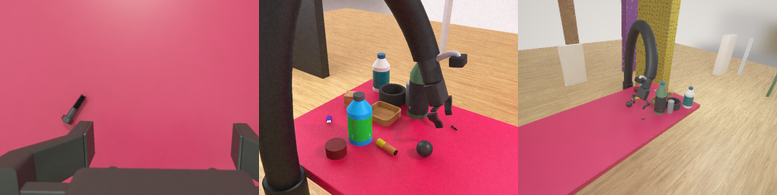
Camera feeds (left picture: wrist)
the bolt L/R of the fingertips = left
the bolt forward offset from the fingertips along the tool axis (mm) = 52
